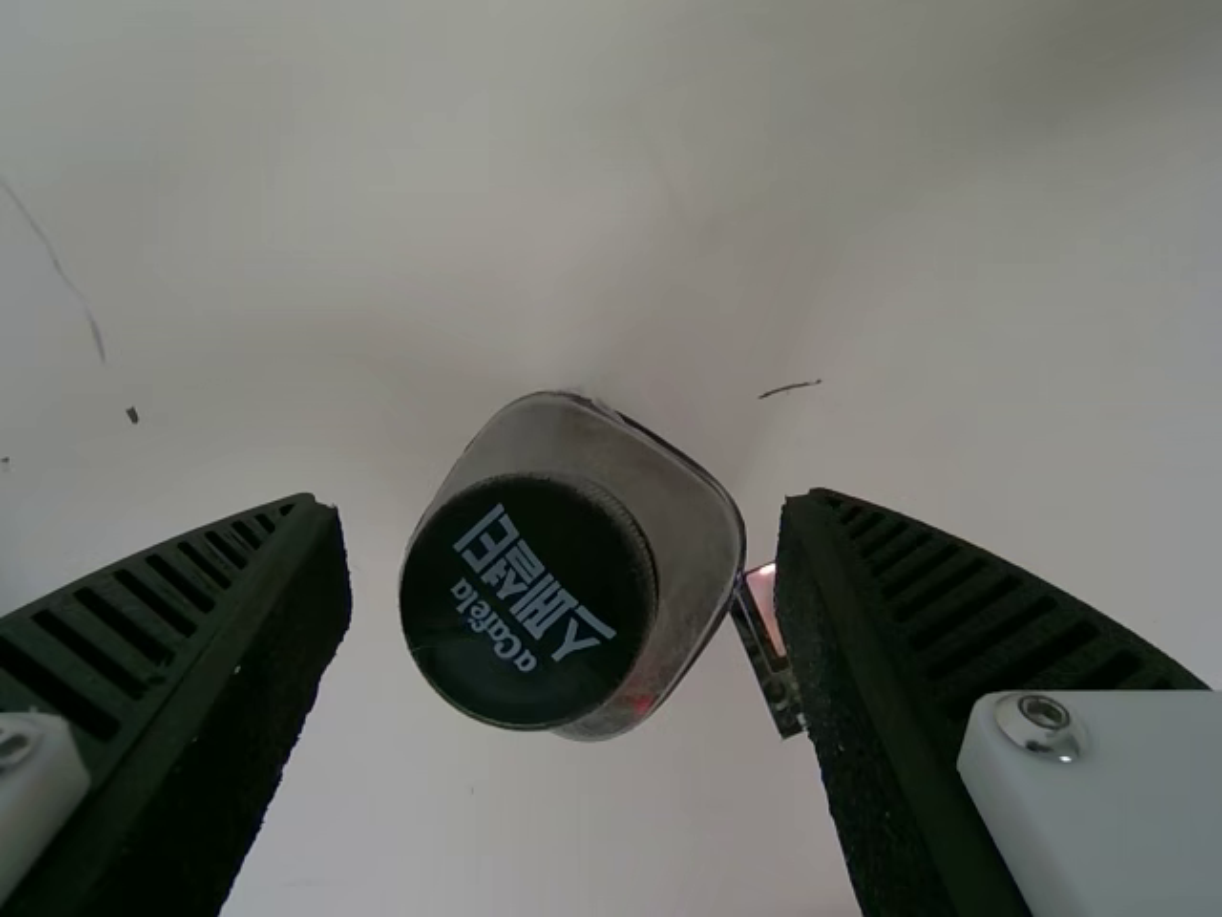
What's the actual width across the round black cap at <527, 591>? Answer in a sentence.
The span of the round black cap at <527, 591> from edge to edge is 38 mm.
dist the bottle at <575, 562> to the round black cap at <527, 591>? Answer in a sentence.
A string stretched from the bottle at <575, 562> to the round black cap at <527, 591> would measure 8 mm.
